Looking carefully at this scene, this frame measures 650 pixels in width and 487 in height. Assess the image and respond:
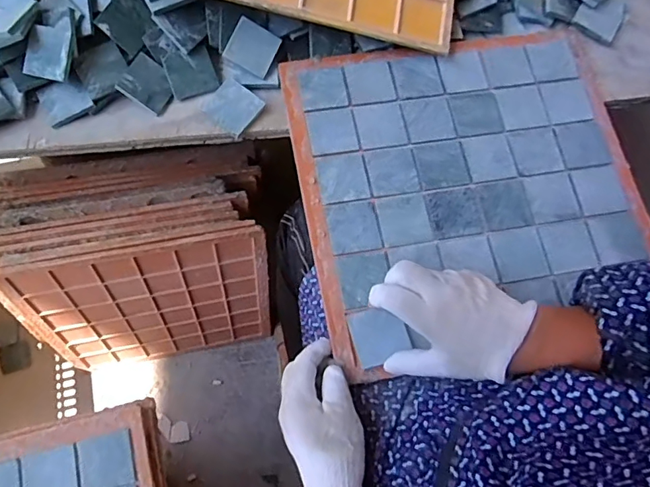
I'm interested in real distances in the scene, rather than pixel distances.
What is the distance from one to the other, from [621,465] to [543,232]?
267 millimetres

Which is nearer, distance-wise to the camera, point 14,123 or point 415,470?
point 415,470

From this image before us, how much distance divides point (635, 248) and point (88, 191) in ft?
2.026

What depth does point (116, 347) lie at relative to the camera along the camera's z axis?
772 millimetres

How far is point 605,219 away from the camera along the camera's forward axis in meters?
0.500

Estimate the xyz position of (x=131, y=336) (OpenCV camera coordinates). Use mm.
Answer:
(-323, 155, 757)

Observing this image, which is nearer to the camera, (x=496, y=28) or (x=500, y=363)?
(x=500, y=363)

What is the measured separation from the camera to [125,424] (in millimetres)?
453

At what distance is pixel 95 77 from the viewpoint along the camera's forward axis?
45.3cm

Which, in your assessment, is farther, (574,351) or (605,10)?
(605,10)

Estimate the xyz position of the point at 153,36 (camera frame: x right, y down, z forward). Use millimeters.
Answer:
(-178, -215, 467)

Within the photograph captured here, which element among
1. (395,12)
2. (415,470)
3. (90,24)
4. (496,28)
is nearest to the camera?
(415,470)

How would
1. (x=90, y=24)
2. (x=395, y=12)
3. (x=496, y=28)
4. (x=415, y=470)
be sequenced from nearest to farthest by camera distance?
(x=415, y=470) → (x=90, y=24) → (x=395, y=12) → (x=496, y=28)

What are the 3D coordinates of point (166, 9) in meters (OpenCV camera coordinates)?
(-0.158, -0.233, 0.451)

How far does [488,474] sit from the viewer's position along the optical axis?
1.058ft

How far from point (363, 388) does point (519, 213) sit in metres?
0.234

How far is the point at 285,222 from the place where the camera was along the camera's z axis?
55.2 cm

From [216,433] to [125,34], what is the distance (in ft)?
2.137

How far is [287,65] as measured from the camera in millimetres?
495

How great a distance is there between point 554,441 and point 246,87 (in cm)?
40.3

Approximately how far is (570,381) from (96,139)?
457 mm

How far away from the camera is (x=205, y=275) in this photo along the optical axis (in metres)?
0.657

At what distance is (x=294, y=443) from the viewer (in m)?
0.384
